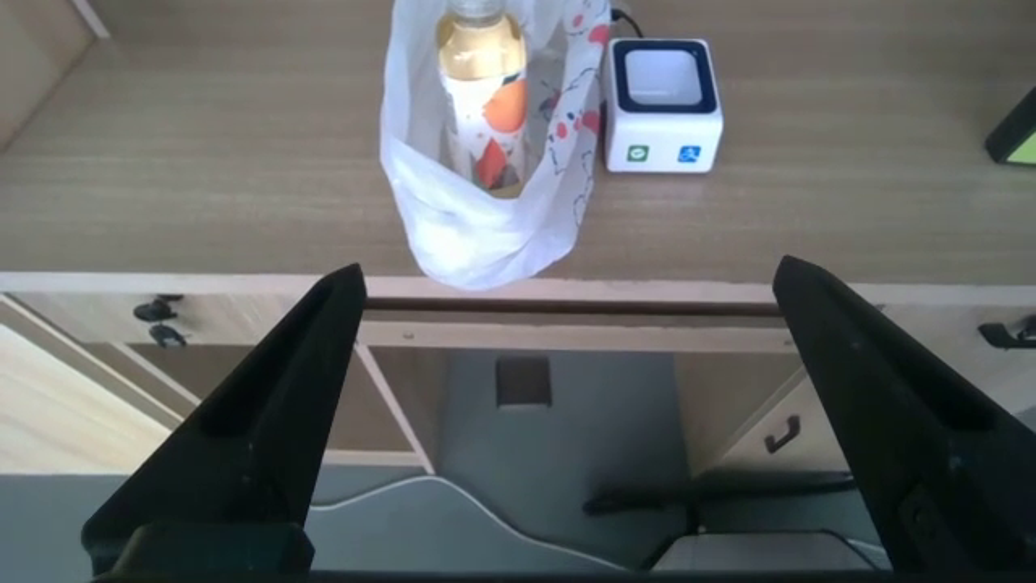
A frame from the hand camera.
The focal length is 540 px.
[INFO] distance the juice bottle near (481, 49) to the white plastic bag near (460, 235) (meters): 0.12
